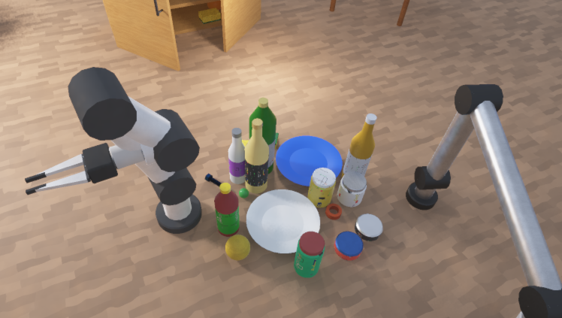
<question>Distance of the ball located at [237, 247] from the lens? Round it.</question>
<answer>110 centimetres</answer>
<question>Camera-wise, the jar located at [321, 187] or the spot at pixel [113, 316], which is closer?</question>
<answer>the spot at pixel [113, 316]</answer>
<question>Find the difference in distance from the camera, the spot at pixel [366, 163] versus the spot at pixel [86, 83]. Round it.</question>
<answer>49 centimetres</answer>
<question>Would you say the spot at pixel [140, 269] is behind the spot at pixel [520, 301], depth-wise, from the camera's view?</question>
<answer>yes</answer>
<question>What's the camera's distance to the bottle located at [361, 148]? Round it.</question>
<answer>121 centimetres</answer>
